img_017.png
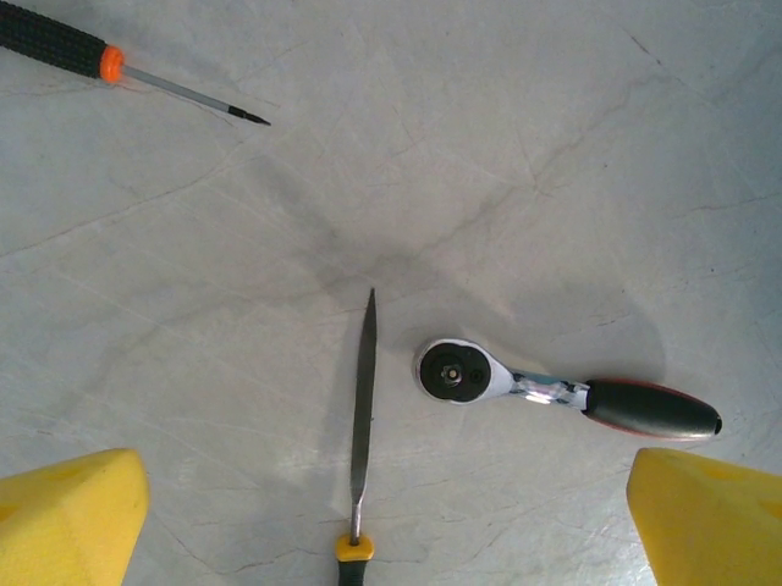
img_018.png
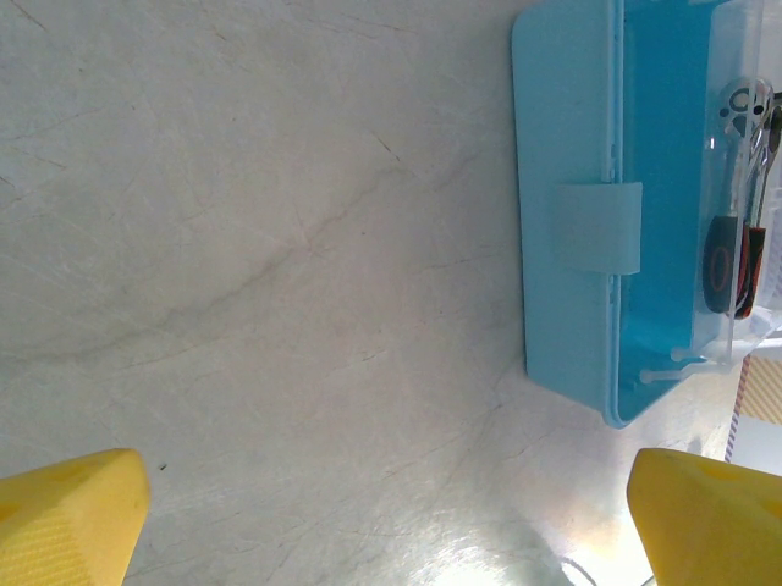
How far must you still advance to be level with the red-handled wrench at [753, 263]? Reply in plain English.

0.239m along the approach axis.

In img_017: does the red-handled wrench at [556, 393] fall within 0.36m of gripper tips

Yes.

